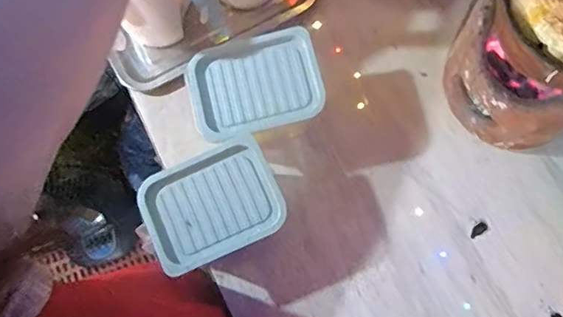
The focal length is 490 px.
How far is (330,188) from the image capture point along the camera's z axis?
653 millimetres

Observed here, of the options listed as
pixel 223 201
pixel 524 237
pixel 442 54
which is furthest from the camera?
pixel 442 54

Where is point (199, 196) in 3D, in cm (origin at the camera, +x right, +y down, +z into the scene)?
(-9.2, 4.3, 55.9)

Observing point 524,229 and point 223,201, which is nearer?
point 223,201

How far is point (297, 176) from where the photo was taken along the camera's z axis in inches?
26.26

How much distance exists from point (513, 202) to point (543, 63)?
0.730 ft

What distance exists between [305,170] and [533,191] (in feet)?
0.984

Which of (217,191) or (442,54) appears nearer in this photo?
(217,191)

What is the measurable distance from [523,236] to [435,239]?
0.112m

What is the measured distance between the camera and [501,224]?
0.636 meters

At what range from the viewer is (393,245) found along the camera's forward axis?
25.06 inches

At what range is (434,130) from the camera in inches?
26.21

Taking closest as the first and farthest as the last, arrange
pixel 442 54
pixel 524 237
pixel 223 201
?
pixel 223 201 < pixel 524 237 < pixel 442 54

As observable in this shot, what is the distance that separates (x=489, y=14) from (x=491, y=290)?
0.337 metres

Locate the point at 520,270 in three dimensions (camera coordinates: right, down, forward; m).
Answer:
(0.305, 0.143, 0.622)

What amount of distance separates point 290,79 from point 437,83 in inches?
9.04

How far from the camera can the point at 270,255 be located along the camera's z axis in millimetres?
647

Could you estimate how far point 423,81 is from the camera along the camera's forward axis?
689 mm

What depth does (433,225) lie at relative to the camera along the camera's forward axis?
0.642 meters

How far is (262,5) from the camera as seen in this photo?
722mm

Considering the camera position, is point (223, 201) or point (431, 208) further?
point (431, 208)

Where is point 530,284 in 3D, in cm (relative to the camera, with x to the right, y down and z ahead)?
(31.5, 16.0, 61.6)

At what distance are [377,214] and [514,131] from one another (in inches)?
7.75
